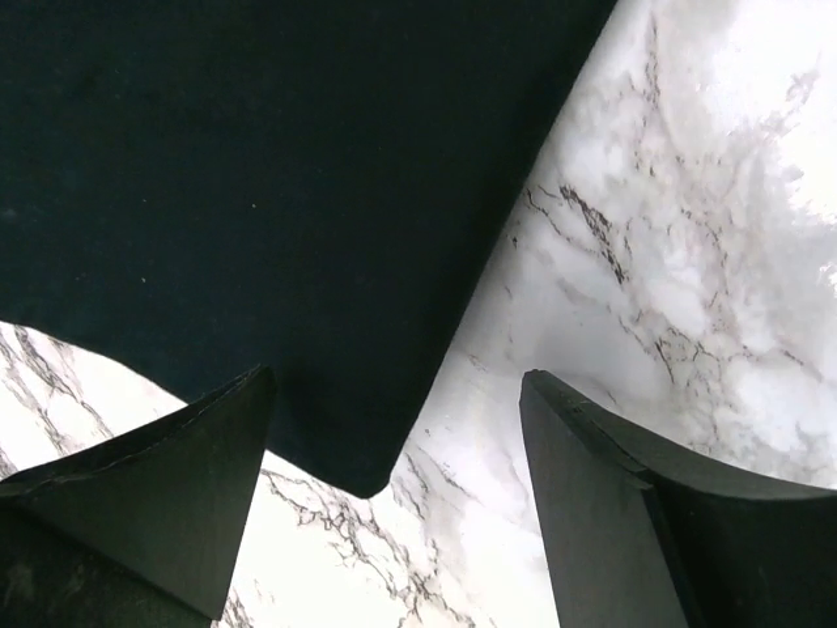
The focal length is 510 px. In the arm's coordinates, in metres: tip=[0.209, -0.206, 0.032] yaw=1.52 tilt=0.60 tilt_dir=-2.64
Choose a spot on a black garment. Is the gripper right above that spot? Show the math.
Black garment: at (245, 183)
Spot straight below the gripper: (406, 376)
Error right in the image ≈ -0.048 m
Error up in the image ≈ 0.055 m
Image right, in the arm's axes = (cos(yaw), sin(yaw)) = (cos(1.52), sin(1.52)) = (0.051, 0.999)
Image up, in the arm's axes = (-sin(yaw), cos(yaw)) = (-0.999, 0.051)
Move = error right · image right + error up · image up = -0.048 · (0.051, 0.999) + 0.055 · (-0.999, 0.051) = (-0.057, -0.045) m
Goal = tip + move = (0.209, -0.206) + (-0.057, -0.045) = (0.152, -0.251) m
Length of the move = √((-0.057)² + (-0.045)²) = 0.073 m
Lined up (within 0.02 m)? 0.073 ≥ 0.02, so no
